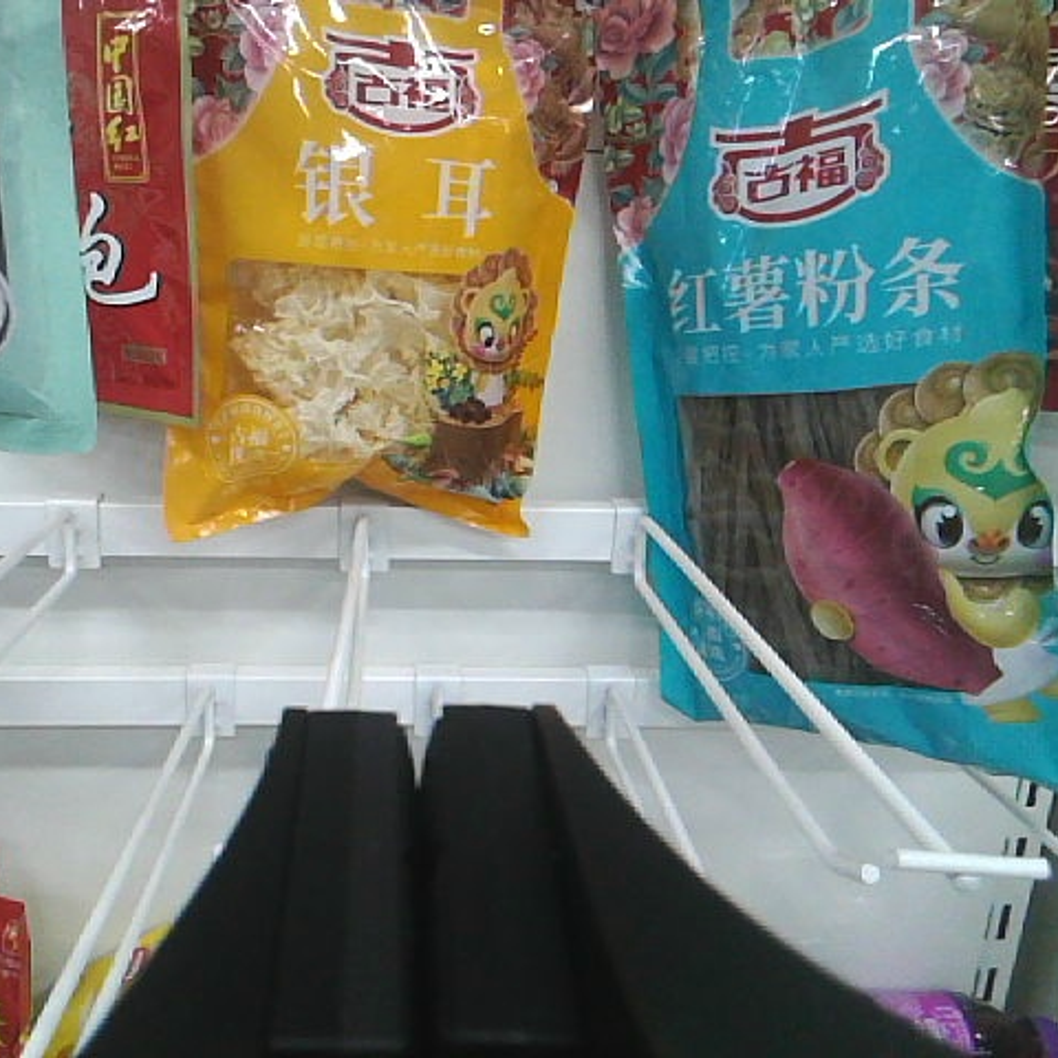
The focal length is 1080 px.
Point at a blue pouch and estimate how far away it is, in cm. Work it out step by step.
Location: (827, 203)
Edges: (638, 413), (1042, 385)
Size in pixels = sqrt((1042 - 638)^2 + (413 - 385)^2) = 405 px
Physical size ≈ 17.3 cm
Distance = focal length * physical size / size in pixels = 1080 * 17.3 / 405 = 46.1 cm
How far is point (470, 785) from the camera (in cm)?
10.4
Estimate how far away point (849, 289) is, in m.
0.45
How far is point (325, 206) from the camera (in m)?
0.46
